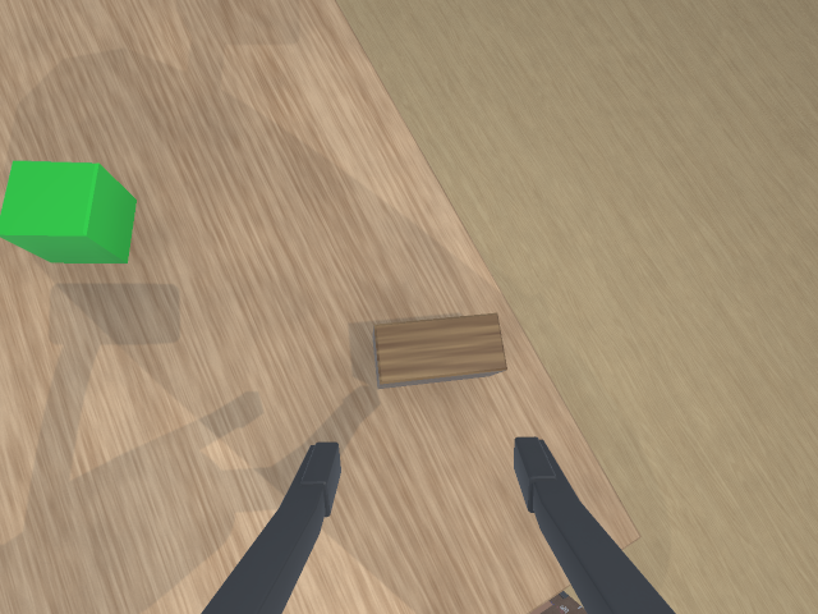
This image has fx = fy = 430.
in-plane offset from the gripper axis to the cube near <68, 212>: 20 cm left; 8 cm up
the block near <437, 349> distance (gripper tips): 10 cm
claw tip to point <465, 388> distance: 14 cm
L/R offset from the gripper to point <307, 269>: 8 cm left
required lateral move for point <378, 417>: Left
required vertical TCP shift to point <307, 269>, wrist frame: 3 cm up
